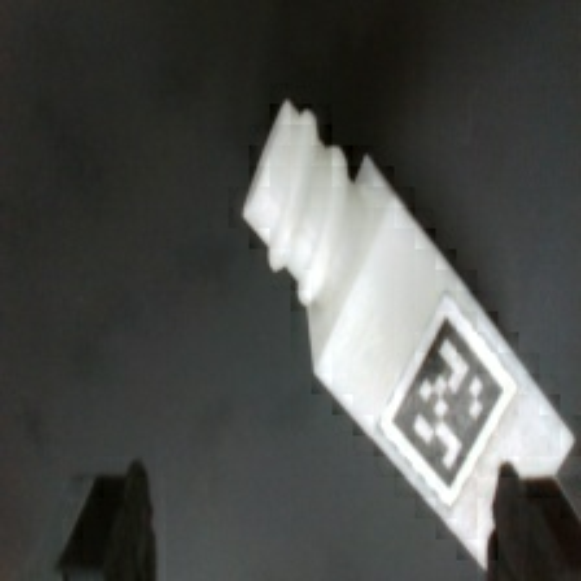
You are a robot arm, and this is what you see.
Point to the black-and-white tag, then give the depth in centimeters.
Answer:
[447, 395], 10.2 centimetres
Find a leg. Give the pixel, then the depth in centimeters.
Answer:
[364, 260], 9.5 centimetres
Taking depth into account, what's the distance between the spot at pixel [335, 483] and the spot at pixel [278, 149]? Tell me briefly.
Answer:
Roughly 7.3 centimetres.
